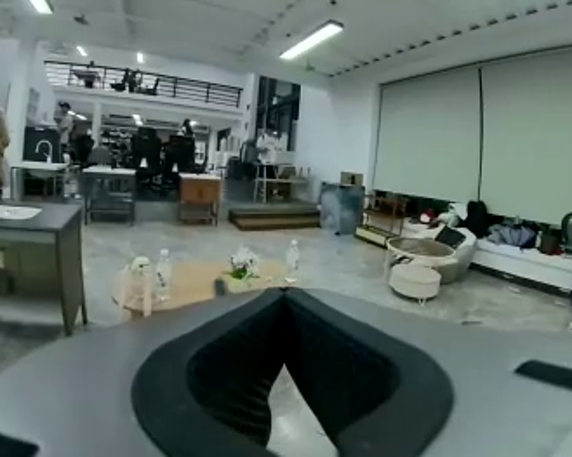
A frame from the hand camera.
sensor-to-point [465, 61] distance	254cm
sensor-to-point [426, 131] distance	342cm
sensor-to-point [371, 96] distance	395cm
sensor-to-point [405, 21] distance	232cm
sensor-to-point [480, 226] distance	275cm
